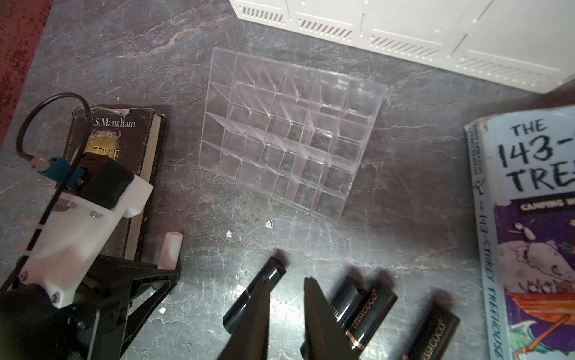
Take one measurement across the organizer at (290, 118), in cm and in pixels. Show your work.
True size ≈ 19.3 cm
Opposite edges: (204, 115), (362, 153)
Size in the image = √((362 - 204)² + (153 - 115)²) = 163 px
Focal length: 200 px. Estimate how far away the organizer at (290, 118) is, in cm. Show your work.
Distance = focal length × true size / size in the image = 200 × 19.3 / 163 = 23.7 cm
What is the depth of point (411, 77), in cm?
20.1
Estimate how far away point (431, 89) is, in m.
0.195
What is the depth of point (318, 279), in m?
0.197
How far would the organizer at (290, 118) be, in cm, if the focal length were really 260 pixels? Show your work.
Distance = focal length × true size / size in the image = 260 × 19.3 / 163 = 30.8 cm
